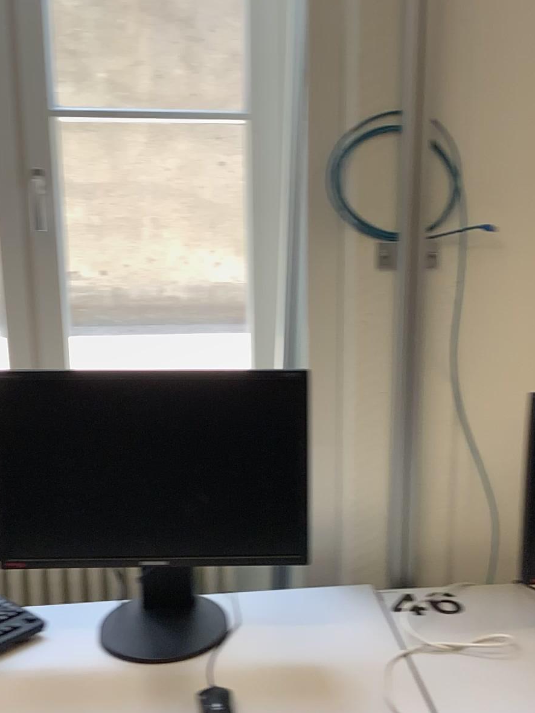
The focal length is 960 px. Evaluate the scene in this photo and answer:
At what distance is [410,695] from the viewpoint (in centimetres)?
158

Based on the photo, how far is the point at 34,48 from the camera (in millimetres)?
2338

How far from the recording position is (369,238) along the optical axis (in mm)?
1955

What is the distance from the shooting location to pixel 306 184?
1958mm

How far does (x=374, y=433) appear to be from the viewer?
6.68 ft

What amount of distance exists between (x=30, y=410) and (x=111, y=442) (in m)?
0.15

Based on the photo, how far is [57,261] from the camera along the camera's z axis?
246cm

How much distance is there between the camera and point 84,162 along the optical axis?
431 centimetres

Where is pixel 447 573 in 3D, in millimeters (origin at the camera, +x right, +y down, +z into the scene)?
(401, 487, 2122)

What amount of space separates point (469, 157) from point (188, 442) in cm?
82

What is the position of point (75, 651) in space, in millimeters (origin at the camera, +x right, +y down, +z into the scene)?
(-353, 541, 1765)

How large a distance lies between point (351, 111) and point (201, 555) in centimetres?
90

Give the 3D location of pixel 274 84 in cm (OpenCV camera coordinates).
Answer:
(2, -65, 235)

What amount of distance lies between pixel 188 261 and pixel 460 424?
2.45 m

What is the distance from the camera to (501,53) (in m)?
1.92

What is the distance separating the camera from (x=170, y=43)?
418 centimetres

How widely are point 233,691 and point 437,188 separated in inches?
41.1
